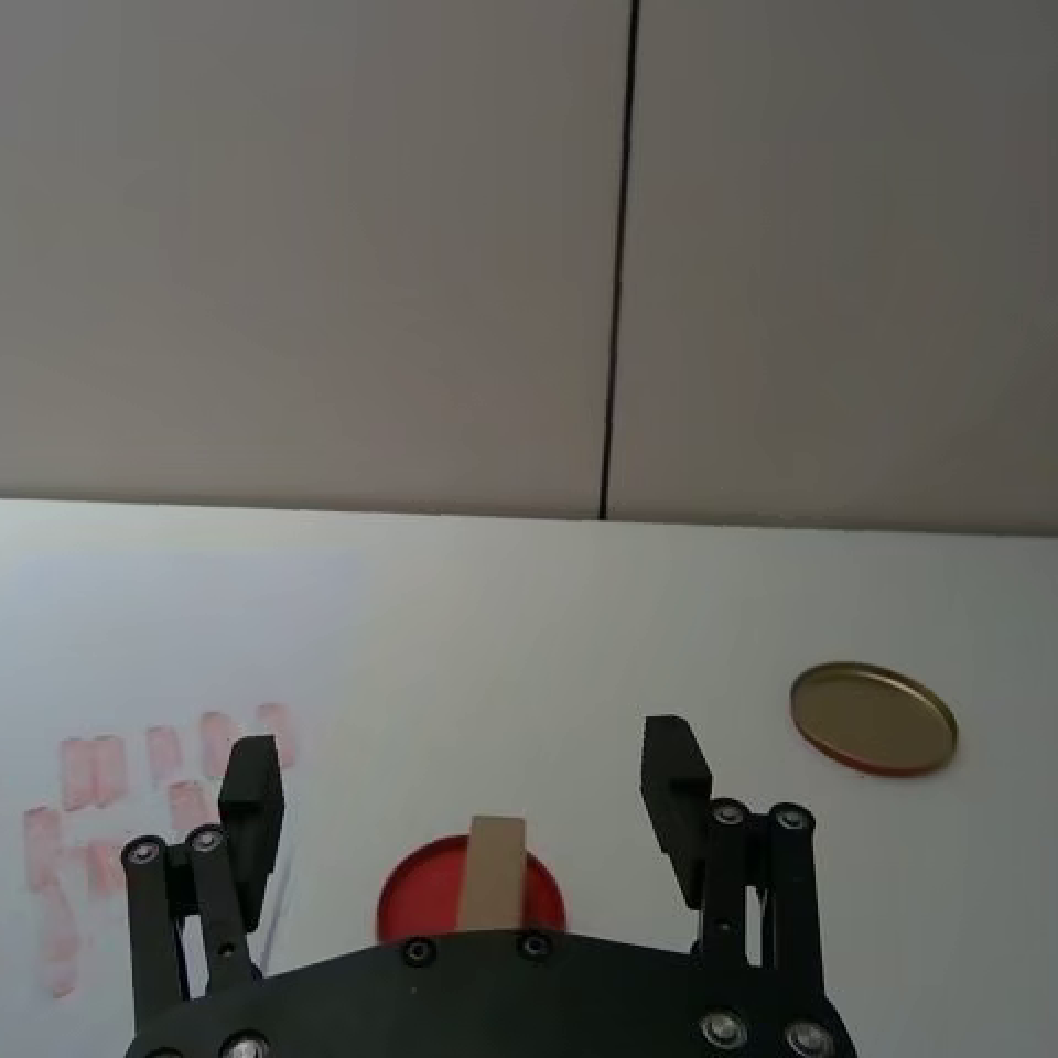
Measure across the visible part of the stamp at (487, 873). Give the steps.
Real size ≈ 1.9 cm
Edge pixels: (465, 872), (522, 876)
Size in pixels = √((522 - 465)² + (876 - 872)²) = 57 px
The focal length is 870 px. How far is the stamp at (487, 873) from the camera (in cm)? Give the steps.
Distance = focal length × real size / size in pixels = 870 × 1.9 / 57 = 29.0 cm
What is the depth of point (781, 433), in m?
0.49
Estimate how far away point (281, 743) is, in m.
0.39
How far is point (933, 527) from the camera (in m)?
0.51
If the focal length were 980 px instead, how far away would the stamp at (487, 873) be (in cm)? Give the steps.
Distance = focal length × real size / size in pixels = 980 × 1.9 / 57 = 32.7 cm
